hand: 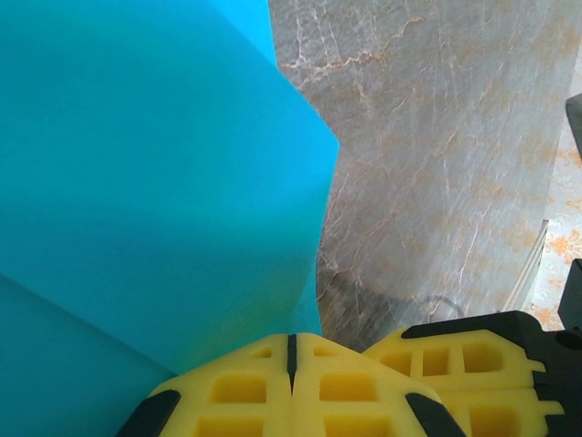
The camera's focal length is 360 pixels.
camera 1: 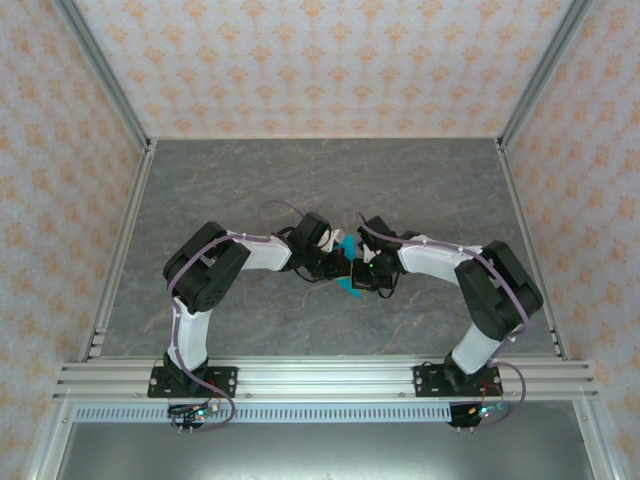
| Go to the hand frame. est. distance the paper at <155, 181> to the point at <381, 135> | 3.0 in |
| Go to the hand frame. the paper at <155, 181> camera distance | 2.2 in |
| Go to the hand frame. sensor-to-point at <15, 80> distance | 1.6 in |
